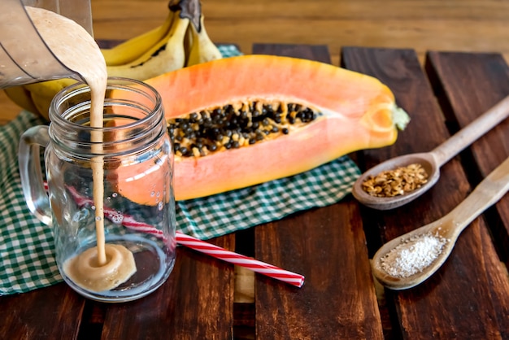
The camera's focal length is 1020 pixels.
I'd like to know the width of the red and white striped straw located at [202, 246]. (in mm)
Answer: 7
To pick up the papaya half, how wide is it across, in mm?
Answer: 95
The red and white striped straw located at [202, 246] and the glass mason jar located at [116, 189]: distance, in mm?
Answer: 73
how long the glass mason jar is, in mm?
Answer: 149
